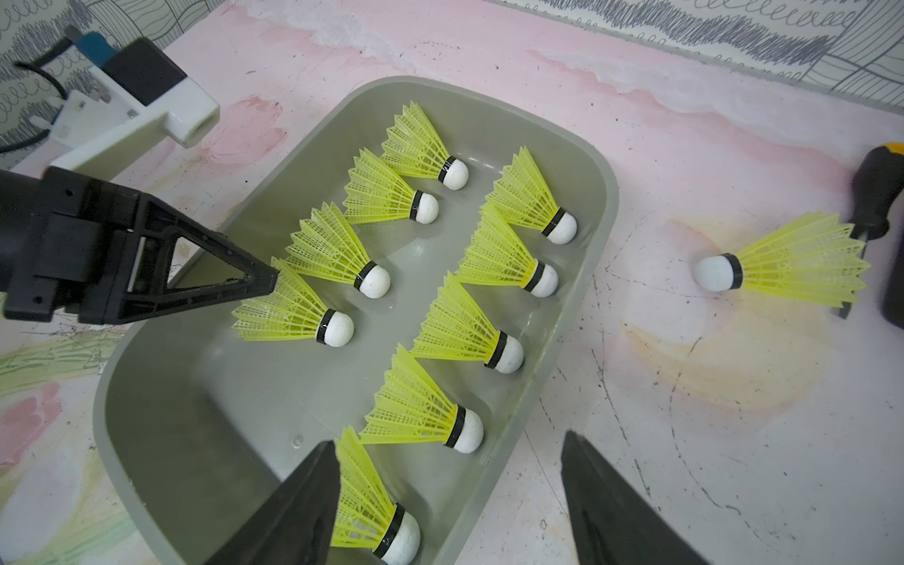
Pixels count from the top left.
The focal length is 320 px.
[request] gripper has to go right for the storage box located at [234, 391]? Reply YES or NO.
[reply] NO
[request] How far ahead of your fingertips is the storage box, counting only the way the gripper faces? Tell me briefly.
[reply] Approx. 128 mm.
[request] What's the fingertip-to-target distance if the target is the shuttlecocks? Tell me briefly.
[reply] 119 mm, roughly.
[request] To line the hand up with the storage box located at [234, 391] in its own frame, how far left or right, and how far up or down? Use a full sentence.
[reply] It's 176 mm left and 106 mm down in the gripper's frame.
